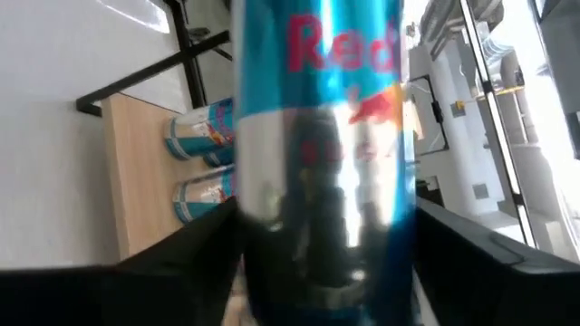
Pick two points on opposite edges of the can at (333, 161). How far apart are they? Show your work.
Actual size ≈ 5.1 cm
Opposite edges: (236, 164), (412, 160)
Size in pixels = √((412 - 236)² + (164 - 160)²) = 176 px
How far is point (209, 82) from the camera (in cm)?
56.8
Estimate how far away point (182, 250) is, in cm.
6.5
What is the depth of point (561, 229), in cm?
157.9
